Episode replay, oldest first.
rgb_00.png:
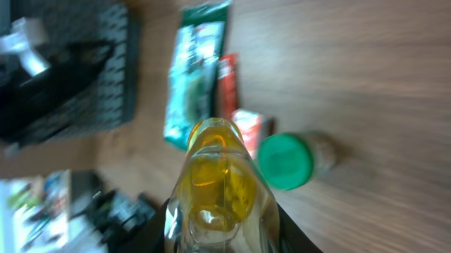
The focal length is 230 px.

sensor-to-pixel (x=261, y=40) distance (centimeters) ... 36.6
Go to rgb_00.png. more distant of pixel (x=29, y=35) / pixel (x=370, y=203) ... pixel (x=29, y=35)
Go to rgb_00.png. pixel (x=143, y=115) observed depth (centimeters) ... 63.9
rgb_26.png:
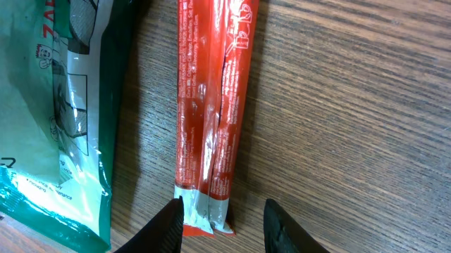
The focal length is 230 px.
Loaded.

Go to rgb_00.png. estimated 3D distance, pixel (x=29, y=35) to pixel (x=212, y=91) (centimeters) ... 29.4
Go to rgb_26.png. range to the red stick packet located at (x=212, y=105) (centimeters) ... 8.7
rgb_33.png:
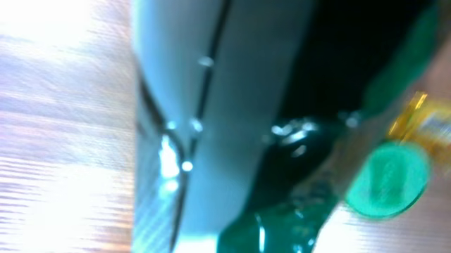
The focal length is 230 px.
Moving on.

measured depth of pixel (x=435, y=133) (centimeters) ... 25.4
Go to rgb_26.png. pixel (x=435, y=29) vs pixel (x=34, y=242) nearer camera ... pixel (x=435, y=29)
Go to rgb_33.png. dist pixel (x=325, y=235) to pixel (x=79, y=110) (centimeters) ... 31.4
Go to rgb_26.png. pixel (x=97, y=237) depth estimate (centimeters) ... 13.5
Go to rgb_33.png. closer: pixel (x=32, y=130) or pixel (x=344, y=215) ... pixel (x=32, y=130)
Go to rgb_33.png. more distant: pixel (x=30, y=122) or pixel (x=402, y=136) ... pixel (x=402, y=136)
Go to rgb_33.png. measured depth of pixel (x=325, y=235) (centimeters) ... 28.4
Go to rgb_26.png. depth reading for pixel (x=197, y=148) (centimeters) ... 9.4
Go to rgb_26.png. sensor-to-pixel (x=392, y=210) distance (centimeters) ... 8.6
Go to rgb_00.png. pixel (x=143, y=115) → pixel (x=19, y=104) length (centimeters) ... 32.2
